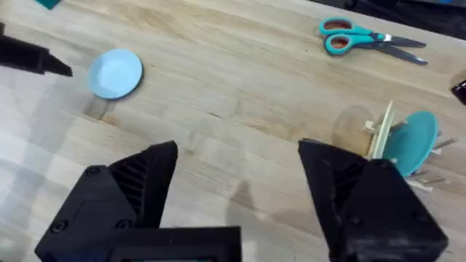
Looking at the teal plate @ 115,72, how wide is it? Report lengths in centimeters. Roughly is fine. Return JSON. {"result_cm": 12}
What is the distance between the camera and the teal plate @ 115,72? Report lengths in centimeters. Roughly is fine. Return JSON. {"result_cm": 56}
